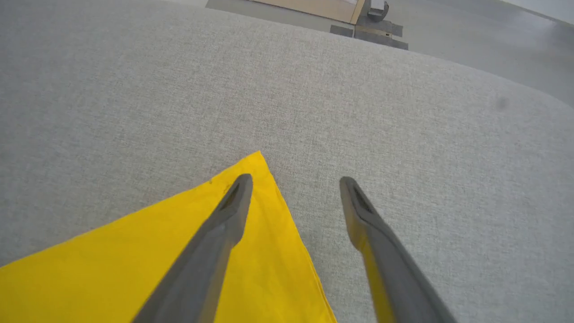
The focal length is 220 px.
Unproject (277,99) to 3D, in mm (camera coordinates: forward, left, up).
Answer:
(196, 8, 54)

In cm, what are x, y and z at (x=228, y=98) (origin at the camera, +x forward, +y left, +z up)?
(19.2, 5.0, 5.4)

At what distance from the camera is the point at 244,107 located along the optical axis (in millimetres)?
190

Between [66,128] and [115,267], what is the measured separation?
119 millimetres

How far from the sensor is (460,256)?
0.17m

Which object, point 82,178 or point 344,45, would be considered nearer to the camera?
point 82,178

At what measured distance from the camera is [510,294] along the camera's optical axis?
6.43 inches

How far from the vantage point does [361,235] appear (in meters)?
0.08

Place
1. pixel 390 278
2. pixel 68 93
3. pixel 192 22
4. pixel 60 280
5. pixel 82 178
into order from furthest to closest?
pixel 192 22
pixel 68 93
pixel 82 178
pixel 60 280
pixel 390 278

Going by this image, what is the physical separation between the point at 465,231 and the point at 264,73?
0.22m

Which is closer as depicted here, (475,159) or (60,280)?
(60,280)

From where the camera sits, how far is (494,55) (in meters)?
0.69

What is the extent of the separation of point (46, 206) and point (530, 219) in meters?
0.39

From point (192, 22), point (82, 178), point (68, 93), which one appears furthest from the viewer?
point (192, 22)

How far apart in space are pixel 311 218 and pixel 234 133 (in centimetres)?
9.1

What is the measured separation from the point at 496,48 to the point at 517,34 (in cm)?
12.8

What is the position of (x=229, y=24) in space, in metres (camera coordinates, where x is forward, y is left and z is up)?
(0.226, 0.060, 0.141)

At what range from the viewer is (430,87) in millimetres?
220

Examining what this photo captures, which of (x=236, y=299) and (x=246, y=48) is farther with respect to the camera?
(x=246, y=48)

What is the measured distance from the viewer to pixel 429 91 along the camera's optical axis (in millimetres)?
218

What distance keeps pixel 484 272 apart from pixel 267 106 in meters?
0.22

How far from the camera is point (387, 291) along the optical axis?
59 millimetres

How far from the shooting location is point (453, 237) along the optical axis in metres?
0.17
